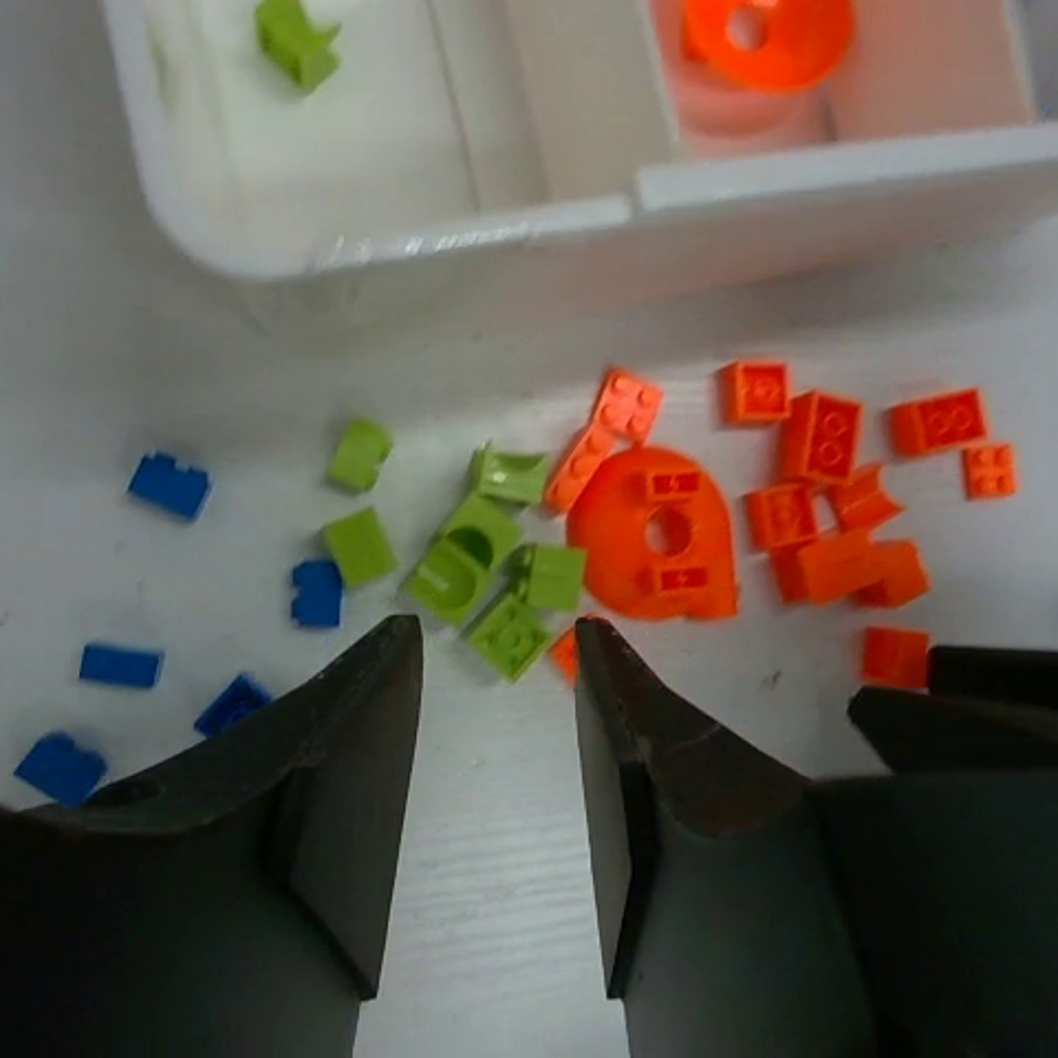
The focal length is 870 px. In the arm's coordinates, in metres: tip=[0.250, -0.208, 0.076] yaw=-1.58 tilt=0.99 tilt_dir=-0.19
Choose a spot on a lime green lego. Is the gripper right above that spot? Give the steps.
Lime green lego: pixel (358, 545)
Going straight down, the gripper lands at: (453, 627)
Error right in the picture ≈ -0.023 m
Error up in the picture ≈ 0.019 m
Picture right, in the arm's axes = (cos(yaw), sin(yaw)) = (cos(-1.58), sin(-1.58)) = (-0.009, -1.000)
Picture up, in the arm's axes = (-sin(yaw), cos(yaw)) = (1.000, -0.009)
Move = error right × picture right + error up × picture up = -0.023 × (-0.009, -1.000) + 0.019 × (1.000, -0.009) = (0.019, 0.023) m
Goal = tip + move = (0.250, -0.208) + (0.019, 0.023) = (0.269, -0.185) m
Length of the move = √(0.019² + 0.023²) = 0.030 m
Lined up (within 0.02 m)? 0.030 ≥ 0.02, so no
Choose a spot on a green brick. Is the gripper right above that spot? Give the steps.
Green brick: pixel (510, 638)
Going straight down, the gripper lands at: (453, 627)
Error right in the picture ≈ 0.014 m
Error up in the picture ≈ -0.003 m
Picture right, in the arm's axes = (cos(yaw), sin(yaw)) = (cos(-1.58), sin(-1.58)) = (-0.009, -1.000)
Picture up, in the arm's axes = (-sin(yaw), cos(yaw)) = (1.000, -0.009)
Move = error right × picture right + error up × picture up = 0.014 × (-0.009, -1.000) + (-0.003) × (1.000, -0.009) = (-0.003, -0.014) m
Goal = tip + move = (0.250, -0.208) + (-0.003, -0.014) = (0.247, -0.222) m
Length of the move = √((-0.003)² + (-0.014)²) = 0.014 m
Lined up (within 0.02 m)? 0.014 < 0.02, so yes
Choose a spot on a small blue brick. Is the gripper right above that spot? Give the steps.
Small blue brick: pixel (173, 486)
Going straight down, the gripper lands at: (453, 627)
Error right in the picture ≈ -0.064 m
Error up in the picture ≈ 0.032 m
Picture right, in the arm's axes = (cos(yaw), sin(yaw)) = (cos(-1.58), sin(-1.58)) = (-0.009, -1.000)
Picture up, in the arm's axes = (-sin(yaw), cos(yaw)) = (1.000, -0.009)
Move = error right × picture right + error up × picture up = -0.064 × (-0.009, -1.000) + 0.032 × (1.000, -0.009) = (0.033, 0.064) m
Goal = tip + move = (0.250, -0.208) + (0.033, 0.064) = (0.283, -0.144) m
Length of the move = √(0.033² + 0.064²) = 0.072 m
Lined up (within 0.02 m)? 0.072 ≥ 0.02, so no
